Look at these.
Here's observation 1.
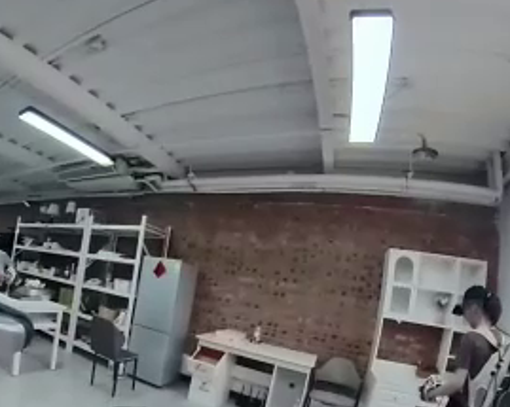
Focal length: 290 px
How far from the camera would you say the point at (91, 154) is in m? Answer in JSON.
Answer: {"answer_m": 2.75}
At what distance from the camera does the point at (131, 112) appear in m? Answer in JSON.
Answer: {"answer_m": 2.75}
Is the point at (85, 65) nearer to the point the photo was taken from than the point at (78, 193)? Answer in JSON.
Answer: {"answer": true}
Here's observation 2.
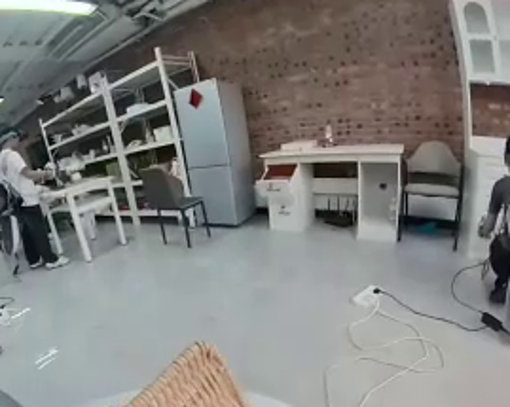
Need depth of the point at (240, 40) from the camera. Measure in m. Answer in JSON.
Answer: {"answer_m": 3.16}
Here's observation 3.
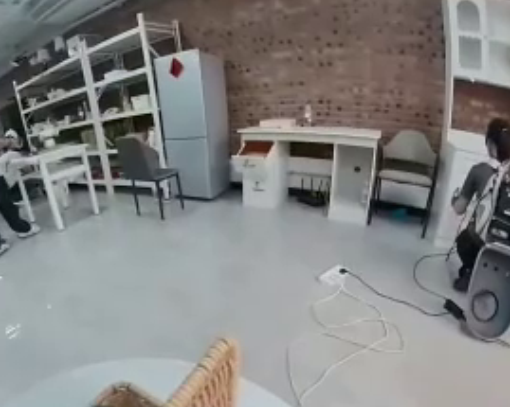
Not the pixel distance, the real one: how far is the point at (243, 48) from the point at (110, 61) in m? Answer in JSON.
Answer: {"answer_m": 1.91}
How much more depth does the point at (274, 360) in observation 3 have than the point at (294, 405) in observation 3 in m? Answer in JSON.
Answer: {"answer_m": 0.20}
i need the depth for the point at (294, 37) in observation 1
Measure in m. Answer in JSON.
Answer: {"answer_m": 1.91}
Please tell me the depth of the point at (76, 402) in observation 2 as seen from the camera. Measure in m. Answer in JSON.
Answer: {"answer_m": 0.89}
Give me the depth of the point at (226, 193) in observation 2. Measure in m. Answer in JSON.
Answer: {"answer_m": 3.11}
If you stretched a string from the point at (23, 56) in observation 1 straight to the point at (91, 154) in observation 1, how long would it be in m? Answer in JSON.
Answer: {"answer_m": 1.29}
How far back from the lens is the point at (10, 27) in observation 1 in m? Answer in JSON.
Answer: {"answer_m": 1.44}
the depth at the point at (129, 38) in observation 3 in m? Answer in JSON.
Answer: {"answer_m": 2.87}
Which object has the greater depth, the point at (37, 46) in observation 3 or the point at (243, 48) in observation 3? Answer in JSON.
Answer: {"answer": "point at (37, 46) in observation 3"}
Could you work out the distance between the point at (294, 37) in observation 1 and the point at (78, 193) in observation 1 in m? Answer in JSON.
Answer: {"answer_m": 4.27}
